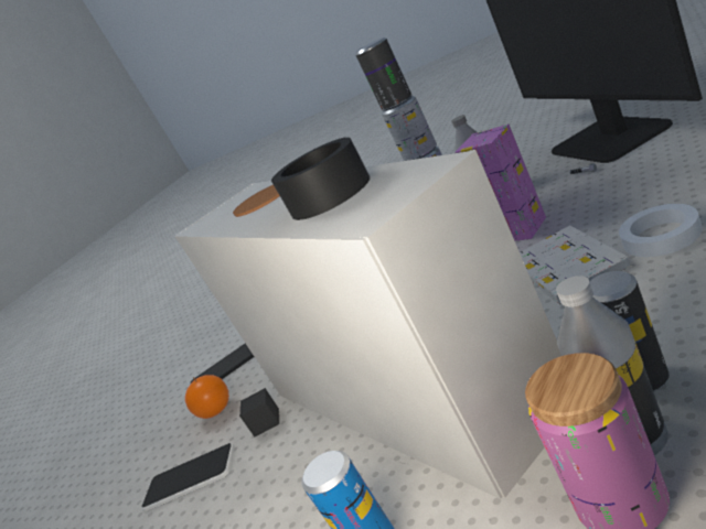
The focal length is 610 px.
camera range gap the monitor at column 599, row 64 over the phone at column 189, row 476 (m)	0.261
distance from camera to the can at column 384, row 74 (m)	1.140
the point at column 598, row 27 camera distance (m)	1.144
more remote of the point at column 352, row 424 and the point at column 469, row 465	point at column 352, row 424
the point at column 557, row 263 z distance from camera (m)	0.948
the point at column 24, row 408 depth from viewpoint (m)	1.615
